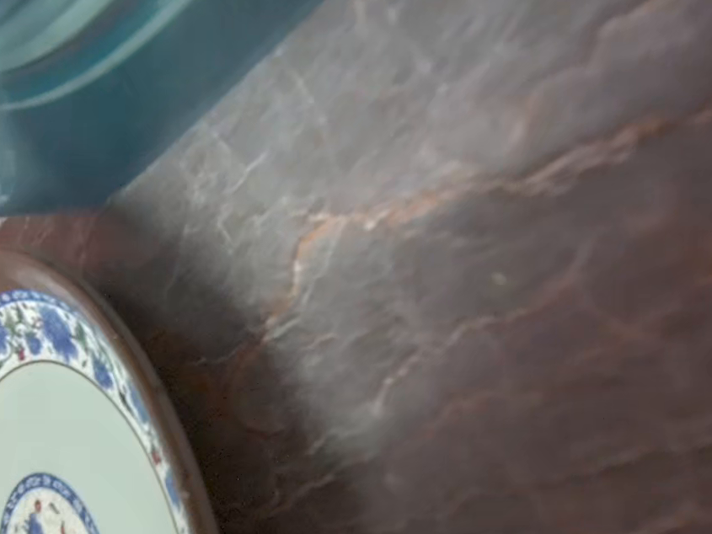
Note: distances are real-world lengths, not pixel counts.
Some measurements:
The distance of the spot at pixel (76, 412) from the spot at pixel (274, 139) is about 0.072 meters.
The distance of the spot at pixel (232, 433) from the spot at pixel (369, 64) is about 0.062 meters.
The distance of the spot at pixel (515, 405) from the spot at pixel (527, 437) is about 0.004 meters.
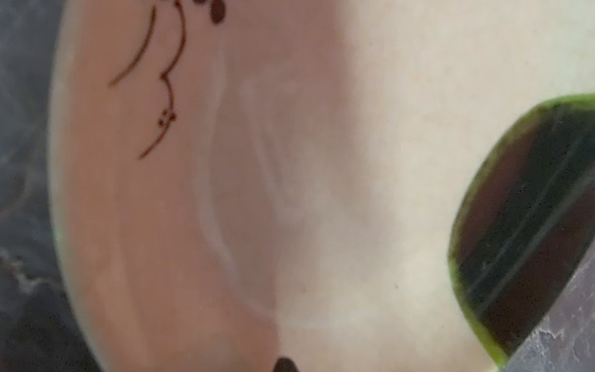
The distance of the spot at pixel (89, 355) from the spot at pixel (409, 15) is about 0.091 meters.
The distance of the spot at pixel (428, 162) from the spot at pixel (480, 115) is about 0.019 meters.
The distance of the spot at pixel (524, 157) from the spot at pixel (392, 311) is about 0.059 meters.
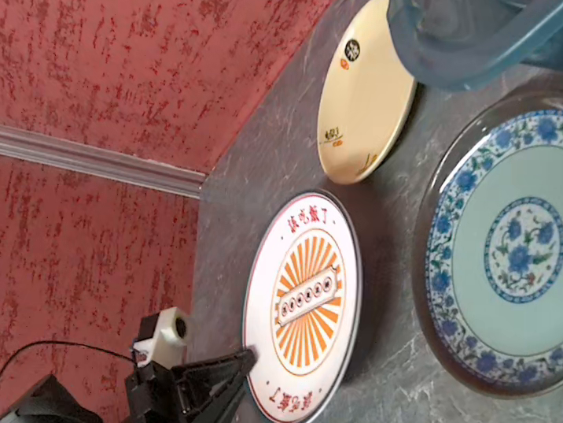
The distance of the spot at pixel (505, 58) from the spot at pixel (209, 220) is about 0.720 meters.
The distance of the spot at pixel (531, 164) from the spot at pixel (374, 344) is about 0.176 meters.
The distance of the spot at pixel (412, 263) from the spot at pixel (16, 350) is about 0.711 meters.
